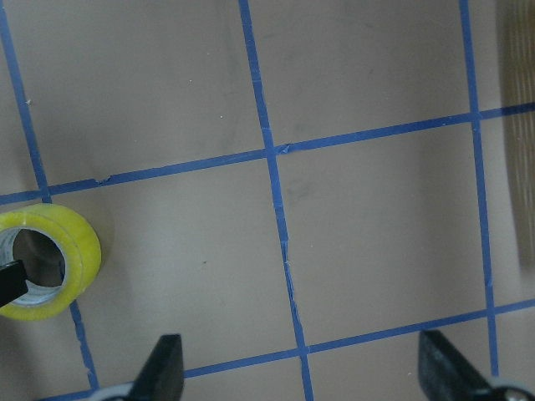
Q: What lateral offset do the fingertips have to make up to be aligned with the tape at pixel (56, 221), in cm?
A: 21.8 cm to the left.
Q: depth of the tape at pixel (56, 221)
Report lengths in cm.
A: Approximately 37.2 cm.
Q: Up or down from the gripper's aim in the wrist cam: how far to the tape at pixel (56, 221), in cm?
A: 1.8 cm up.
